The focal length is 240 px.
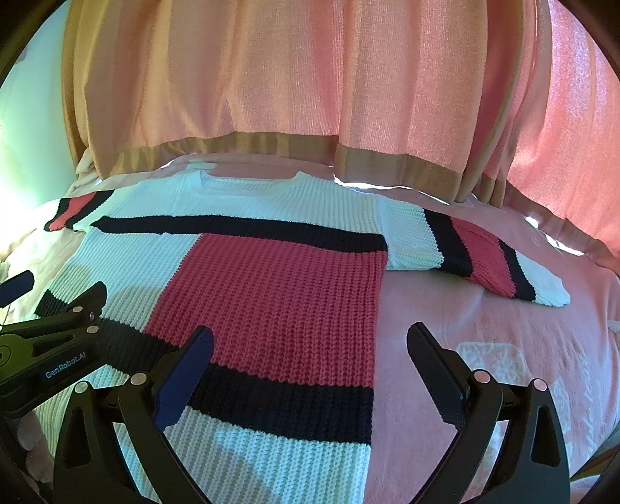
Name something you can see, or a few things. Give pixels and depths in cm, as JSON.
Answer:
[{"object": "pink bedsheet", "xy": [484, 341], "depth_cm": 20.1}]

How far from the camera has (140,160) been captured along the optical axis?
1.475 ft

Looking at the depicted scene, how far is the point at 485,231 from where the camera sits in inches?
13.10

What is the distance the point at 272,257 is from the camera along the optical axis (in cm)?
27.1

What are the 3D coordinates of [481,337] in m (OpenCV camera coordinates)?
(0.192, 0.088, 0.206)

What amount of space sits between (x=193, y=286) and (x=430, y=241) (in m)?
0.303

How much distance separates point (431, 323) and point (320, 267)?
138 mm

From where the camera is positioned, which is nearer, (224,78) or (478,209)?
(224,78)

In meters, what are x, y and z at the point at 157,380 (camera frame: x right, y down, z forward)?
(-0.053, 0.042, 0.062)

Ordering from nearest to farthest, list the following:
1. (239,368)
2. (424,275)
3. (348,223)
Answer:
1. (239,368)
2. (424,275)
3. (348,223)

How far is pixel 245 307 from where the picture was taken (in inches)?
8.72

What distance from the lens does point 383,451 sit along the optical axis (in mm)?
131

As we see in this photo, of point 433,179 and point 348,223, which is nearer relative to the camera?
point 348,223

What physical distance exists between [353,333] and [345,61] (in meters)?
0.438

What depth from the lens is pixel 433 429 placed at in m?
0.140

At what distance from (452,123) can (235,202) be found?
414 mm

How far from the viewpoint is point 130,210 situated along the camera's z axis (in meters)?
0.330

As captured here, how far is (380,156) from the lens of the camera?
411 millimetres
